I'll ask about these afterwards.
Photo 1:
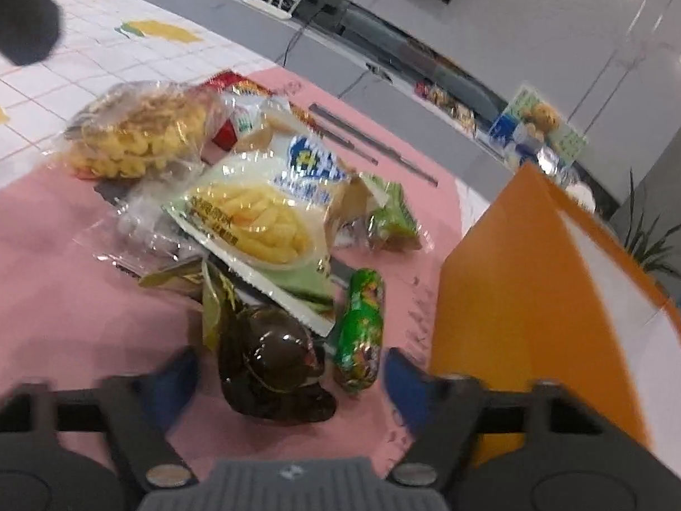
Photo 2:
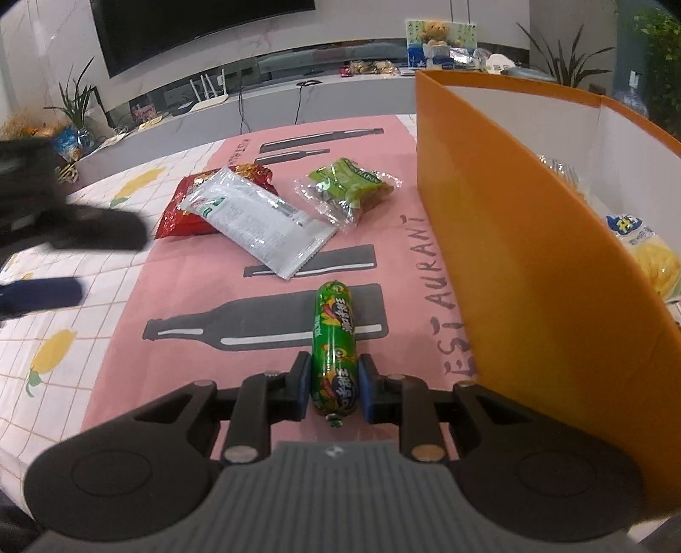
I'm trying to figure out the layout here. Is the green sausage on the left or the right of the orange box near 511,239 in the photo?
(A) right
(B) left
B
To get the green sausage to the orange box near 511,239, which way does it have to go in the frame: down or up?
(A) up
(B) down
A
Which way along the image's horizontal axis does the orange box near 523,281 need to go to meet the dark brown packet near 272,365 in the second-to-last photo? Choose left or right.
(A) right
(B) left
B
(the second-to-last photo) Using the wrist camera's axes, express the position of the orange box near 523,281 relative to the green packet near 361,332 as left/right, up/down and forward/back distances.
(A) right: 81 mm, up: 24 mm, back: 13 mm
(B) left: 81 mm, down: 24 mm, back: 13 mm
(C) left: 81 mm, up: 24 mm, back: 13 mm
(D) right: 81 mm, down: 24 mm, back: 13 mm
A
